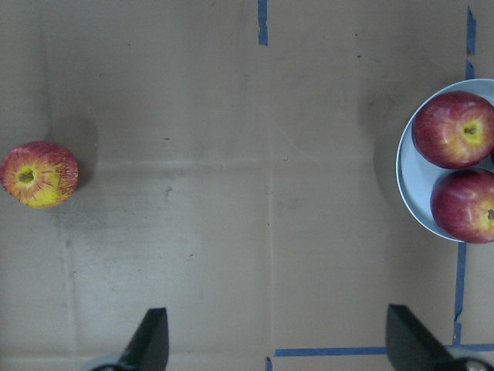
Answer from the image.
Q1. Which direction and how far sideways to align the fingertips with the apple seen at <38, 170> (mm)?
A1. left: 222 mm

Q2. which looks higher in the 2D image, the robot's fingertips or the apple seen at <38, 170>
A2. the apple seen at <38, 170>

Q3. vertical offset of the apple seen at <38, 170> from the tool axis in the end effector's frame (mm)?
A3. up: 50 mm

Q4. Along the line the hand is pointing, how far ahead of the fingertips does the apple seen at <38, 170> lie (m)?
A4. 0.204 m

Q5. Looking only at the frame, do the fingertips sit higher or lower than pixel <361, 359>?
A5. higher

